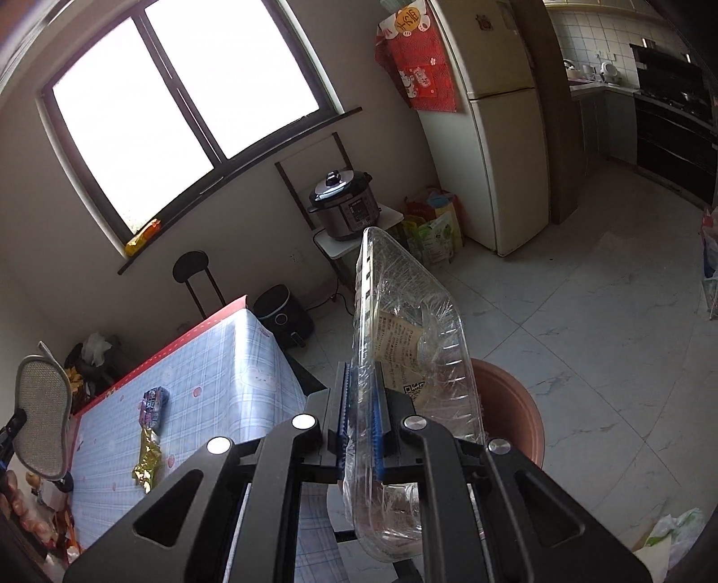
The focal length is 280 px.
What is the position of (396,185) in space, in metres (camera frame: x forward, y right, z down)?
(1.560, 0.236, -0.682)

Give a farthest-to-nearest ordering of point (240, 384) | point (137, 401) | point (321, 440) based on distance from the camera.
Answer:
point (137, 401) → point (240, 384) → point (321, 440)

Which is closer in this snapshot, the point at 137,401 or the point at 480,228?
the point at 137,401

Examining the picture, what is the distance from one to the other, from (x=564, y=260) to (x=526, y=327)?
0.516m

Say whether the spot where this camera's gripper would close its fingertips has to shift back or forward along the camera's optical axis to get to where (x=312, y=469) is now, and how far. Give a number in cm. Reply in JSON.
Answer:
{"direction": "back", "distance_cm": 6.3}

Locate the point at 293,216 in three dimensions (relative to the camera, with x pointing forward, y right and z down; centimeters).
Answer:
(142.3, -34.9, -44.4)

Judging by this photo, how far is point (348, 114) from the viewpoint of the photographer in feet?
4.019

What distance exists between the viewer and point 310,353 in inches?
57.12

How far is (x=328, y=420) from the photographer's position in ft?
0.269

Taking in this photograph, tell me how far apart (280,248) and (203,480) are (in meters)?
1.529

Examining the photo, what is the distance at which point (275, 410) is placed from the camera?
14.55 inches

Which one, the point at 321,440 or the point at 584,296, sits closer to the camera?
the point at 321,440

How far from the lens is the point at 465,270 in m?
1.428

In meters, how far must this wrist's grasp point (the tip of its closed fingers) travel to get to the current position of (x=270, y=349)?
0.428

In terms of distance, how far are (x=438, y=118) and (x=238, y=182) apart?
103.9cm

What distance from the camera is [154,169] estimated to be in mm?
1066

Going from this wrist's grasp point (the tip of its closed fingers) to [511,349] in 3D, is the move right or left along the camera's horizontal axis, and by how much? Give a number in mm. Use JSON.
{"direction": "right", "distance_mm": 641}

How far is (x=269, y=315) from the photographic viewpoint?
1363 mm

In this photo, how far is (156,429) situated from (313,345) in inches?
42.13

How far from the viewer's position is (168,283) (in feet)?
4.166

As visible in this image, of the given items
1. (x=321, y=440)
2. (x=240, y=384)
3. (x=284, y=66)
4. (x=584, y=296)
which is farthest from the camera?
(x=284, y=66)

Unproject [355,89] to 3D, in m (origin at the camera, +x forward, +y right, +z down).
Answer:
(1.163, -0.011, -1.112)

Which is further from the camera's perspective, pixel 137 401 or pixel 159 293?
pixel 159 293

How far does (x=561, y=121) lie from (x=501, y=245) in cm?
84.4

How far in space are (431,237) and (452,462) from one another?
56.40 inches

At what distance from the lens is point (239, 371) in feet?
1.401

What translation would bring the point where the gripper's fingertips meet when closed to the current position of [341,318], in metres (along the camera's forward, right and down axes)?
(1.409, -0.090, 0.076)
